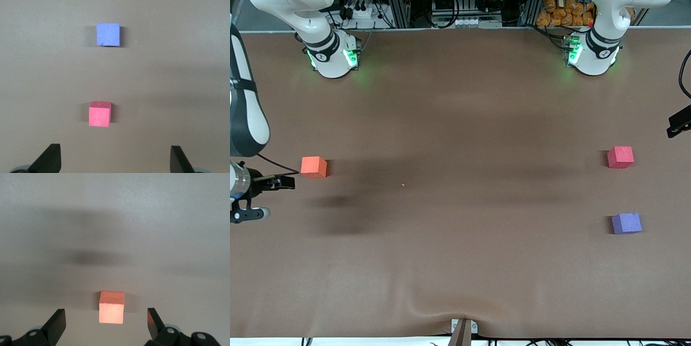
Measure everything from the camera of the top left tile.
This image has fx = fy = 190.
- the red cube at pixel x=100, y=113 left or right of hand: Left.
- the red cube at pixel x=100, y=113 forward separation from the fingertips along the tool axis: 15.1 inches.
